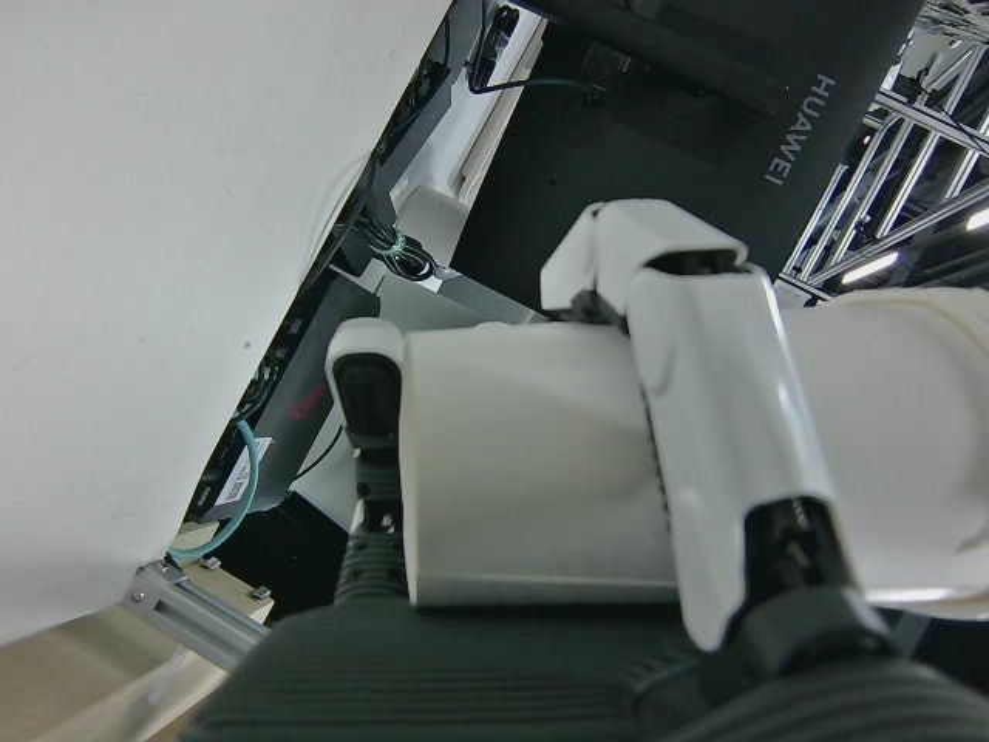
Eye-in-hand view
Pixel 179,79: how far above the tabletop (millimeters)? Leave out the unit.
0
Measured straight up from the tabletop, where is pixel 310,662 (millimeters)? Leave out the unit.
214
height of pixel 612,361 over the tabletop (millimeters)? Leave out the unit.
230
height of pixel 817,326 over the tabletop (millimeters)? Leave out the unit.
256
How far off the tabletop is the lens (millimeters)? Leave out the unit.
229
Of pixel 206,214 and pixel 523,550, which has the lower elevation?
pixel 206,214
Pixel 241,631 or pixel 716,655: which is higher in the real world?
pixel 716,655
